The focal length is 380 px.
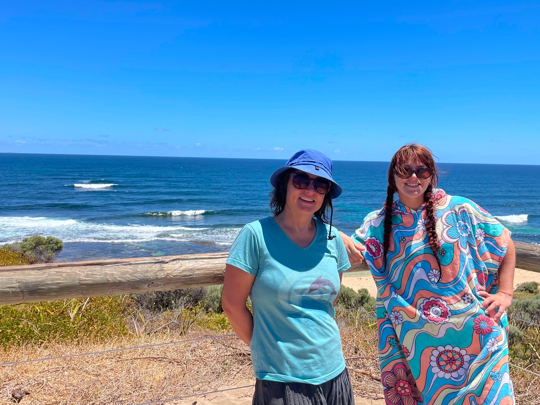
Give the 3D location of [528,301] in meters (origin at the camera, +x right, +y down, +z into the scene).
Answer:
(4.99, 1.91, 7.42)

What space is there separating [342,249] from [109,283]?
1269mm

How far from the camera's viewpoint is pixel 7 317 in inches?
145

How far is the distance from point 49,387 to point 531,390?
3419mm

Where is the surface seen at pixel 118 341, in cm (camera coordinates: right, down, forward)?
(-143, 131, 360)

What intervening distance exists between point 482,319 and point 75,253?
18.1 metres

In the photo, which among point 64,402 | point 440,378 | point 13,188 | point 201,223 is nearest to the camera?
point 440,378

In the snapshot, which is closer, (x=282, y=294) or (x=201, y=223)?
(x=282, y=294)

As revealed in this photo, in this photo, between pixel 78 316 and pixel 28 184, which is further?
pixel 28 184

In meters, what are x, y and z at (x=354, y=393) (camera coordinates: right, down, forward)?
(0.62, 1.39, 2.79)

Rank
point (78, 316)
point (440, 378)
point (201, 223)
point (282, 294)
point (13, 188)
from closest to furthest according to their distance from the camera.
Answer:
point (282, 294) → point (440, 378) → point (78, 316) → point (201, 223) → point (13, 188)

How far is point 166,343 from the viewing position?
2560mm

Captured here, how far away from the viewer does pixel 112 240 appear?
20283 millimetres

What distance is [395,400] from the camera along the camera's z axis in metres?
2.04

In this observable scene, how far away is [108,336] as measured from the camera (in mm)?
3798

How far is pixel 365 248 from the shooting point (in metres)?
2.08

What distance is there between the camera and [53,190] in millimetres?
43337

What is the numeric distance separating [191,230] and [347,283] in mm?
13768

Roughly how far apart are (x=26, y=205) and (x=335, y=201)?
105ft

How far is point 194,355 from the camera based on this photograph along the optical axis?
3219 mm

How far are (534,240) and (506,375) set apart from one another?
2800 cm

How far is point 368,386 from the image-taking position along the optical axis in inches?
113

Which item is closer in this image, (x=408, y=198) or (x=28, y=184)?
(x=408, y=198)
